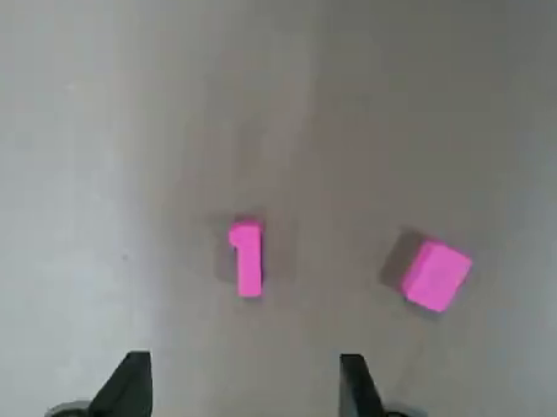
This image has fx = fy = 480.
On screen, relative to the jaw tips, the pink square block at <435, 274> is higher.
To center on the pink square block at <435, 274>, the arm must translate right.
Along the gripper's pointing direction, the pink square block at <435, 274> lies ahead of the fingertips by 9.3 centimetres.
